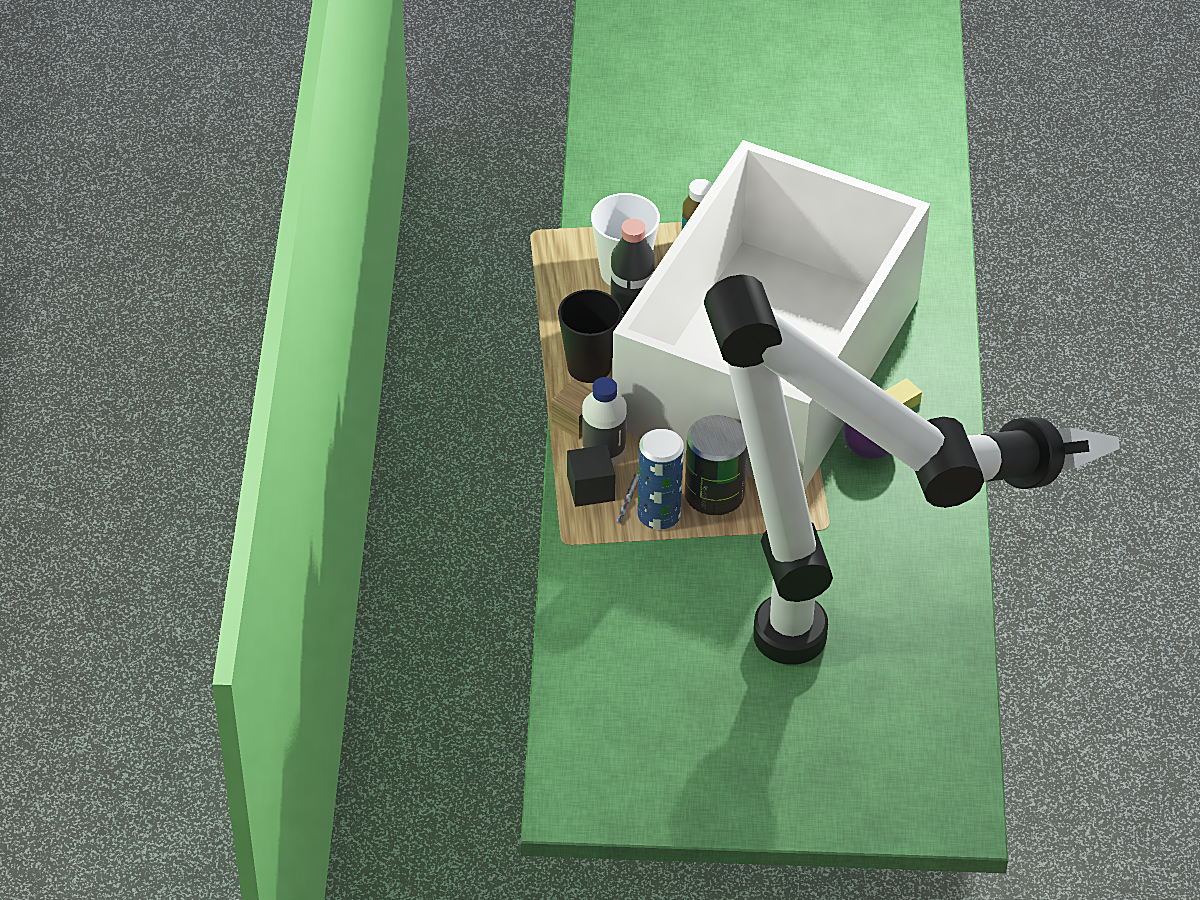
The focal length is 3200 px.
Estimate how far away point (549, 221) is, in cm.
534.1
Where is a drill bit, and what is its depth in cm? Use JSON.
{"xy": [628, 498], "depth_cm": 393.0}
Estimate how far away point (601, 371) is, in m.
4.050
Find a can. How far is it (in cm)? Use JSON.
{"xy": [660, 479], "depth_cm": 382.9}
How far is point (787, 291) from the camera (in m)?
4.170
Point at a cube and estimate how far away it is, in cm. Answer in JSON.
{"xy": [591, 475], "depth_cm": 389.6}
